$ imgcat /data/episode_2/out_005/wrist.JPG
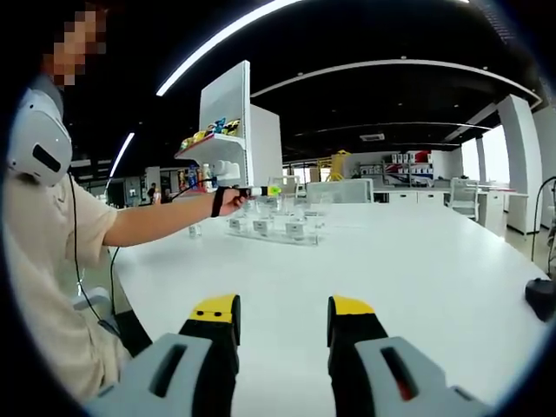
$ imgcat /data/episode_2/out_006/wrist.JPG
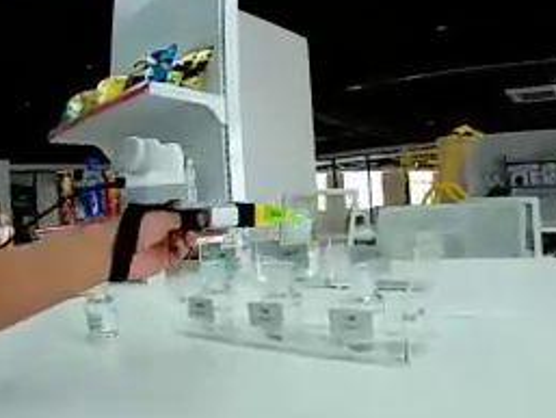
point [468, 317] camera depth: 56 cm
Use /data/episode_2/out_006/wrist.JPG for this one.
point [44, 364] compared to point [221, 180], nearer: Point [44, 364]
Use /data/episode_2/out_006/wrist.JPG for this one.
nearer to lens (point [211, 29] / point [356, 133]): Point [211, 29]
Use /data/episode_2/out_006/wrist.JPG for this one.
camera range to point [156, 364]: 47 cm
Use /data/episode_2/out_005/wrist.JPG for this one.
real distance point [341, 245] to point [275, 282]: 21 cm
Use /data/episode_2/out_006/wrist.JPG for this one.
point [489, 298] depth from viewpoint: 66 cm
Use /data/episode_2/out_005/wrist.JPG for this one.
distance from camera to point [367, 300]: 20 cm
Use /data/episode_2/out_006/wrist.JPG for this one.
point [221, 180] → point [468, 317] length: 98 cm
